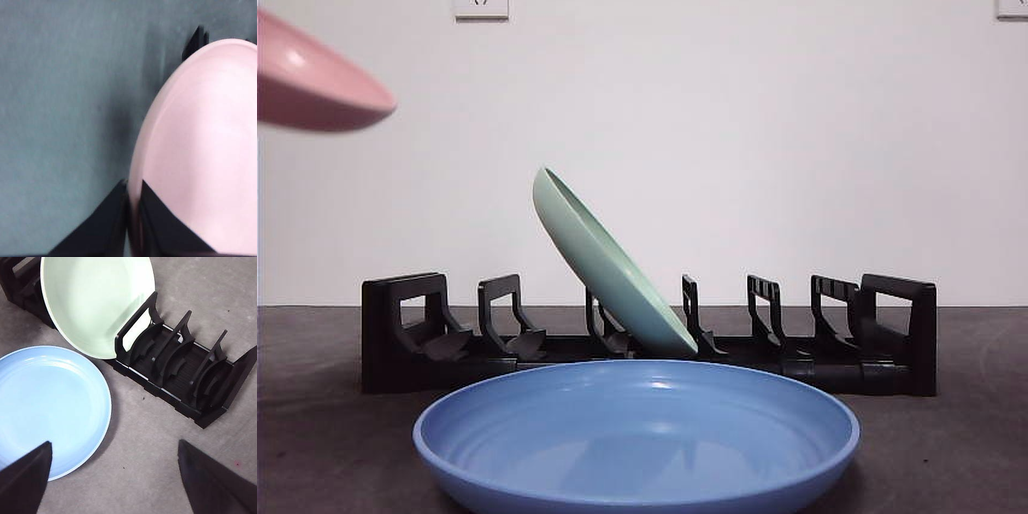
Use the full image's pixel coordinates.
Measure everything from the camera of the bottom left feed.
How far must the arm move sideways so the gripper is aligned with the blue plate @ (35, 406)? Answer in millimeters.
Left 116 mm
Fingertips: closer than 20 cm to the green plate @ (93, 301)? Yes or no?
No
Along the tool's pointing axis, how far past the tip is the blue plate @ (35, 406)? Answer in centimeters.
22.5 cm
